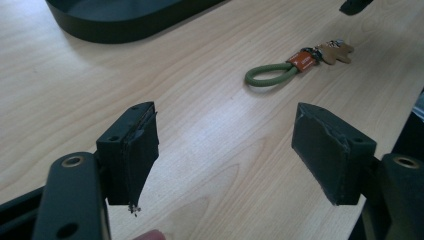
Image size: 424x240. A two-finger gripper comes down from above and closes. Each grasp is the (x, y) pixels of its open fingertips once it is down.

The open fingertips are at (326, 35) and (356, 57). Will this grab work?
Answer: No

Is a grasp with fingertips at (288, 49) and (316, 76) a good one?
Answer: Yes

